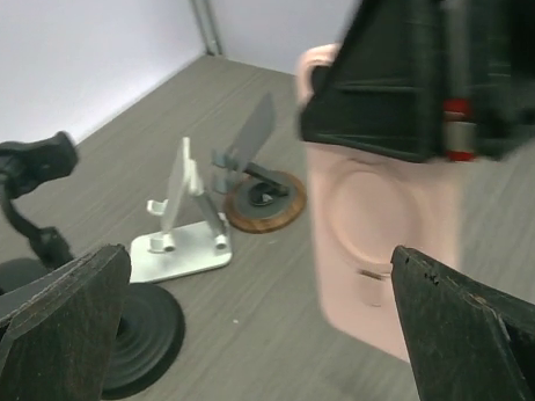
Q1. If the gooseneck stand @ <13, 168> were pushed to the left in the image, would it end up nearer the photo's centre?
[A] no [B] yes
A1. [A] no

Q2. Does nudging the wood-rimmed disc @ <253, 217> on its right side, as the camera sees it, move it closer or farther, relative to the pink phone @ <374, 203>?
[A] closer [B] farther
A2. [B] farther

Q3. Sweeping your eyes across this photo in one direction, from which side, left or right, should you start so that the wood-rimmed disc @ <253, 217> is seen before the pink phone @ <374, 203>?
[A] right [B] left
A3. [B] left

